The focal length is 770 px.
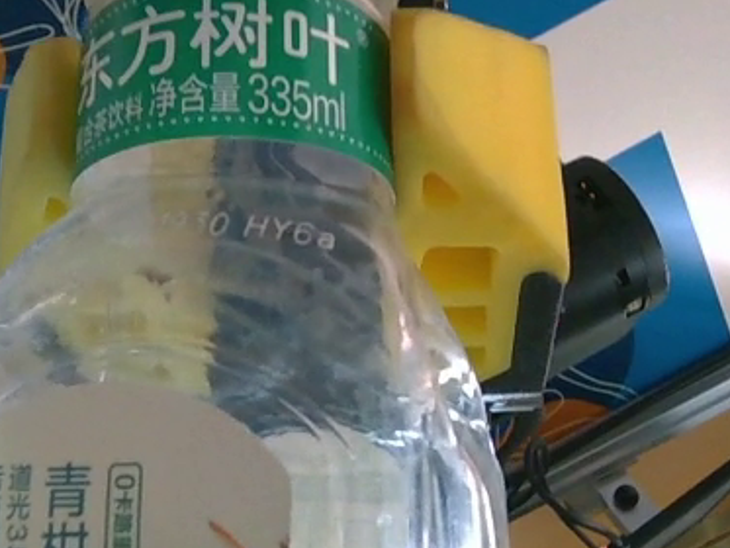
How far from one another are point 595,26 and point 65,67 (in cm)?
60.5

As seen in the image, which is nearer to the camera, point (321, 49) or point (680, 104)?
point (321, 49)

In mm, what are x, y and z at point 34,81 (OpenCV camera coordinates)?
(-41, -24, 94)

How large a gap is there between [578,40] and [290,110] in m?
0.61

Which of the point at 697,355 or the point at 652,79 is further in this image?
the point at 697,355

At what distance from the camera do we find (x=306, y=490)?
0.179ft

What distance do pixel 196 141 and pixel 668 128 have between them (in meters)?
0.66

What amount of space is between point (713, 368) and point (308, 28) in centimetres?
73.8

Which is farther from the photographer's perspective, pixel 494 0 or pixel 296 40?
pixel 494 0

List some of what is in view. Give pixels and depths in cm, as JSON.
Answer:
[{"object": "green neck label", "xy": [233, 73], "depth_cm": 7.6}]

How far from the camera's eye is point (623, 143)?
2.174 ft

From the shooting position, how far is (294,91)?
0.08 m

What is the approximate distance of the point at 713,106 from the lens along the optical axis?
2.197 ft

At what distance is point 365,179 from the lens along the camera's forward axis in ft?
0.26

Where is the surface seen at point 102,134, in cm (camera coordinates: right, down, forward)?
(-2.6, -1.4, 7.7)

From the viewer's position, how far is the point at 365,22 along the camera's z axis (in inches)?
3.34

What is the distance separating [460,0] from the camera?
0.61m

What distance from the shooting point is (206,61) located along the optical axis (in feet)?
0.25
